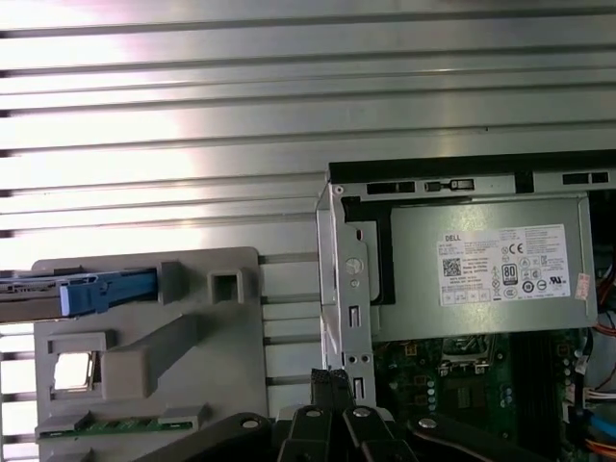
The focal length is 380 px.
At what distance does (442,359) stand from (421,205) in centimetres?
19.9

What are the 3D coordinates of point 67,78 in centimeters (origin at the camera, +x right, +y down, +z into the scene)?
(-24.0, -15.7, 37.6)

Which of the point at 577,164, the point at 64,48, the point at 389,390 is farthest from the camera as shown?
the point at 64,48

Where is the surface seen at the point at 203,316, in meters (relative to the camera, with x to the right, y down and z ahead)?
(-0.100, 0.078, 0.365)

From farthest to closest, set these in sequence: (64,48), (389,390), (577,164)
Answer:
(64,48) > (389,390) > (577,164)

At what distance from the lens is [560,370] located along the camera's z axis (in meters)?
0.35

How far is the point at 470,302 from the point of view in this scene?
0.718ft

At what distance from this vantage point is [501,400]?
1.168ft

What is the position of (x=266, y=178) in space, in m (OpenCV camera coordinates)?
(-0.042, -0.056, 0.377)

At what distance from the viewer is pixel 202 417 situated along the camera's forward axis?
35.2 cm

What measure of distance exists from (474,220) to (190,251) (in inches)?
10.20

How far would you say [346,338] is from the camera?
202 millimetres

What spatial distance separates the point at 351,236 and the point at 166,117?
0.870ft

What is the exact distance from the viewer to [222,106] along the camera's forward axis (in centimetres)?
37.8

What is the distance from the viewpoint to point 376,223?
0.680 ft

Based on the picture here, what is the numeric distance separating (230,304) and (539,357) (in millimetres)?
297

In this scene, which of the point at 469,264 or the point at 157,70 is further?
the point at 157,70

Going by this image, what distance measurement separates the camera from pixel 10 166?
0.37m

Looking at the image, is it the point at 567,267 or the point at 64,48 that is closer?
the point at 567,267

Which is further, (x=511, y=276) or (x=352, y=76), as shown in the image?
(x=352, y=76)

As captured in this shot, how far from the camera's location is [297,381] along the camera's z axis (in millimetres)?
370

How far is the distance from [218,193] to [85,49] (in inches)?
7.79

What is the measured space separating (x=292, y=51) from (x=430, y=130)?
16.1 centimetres
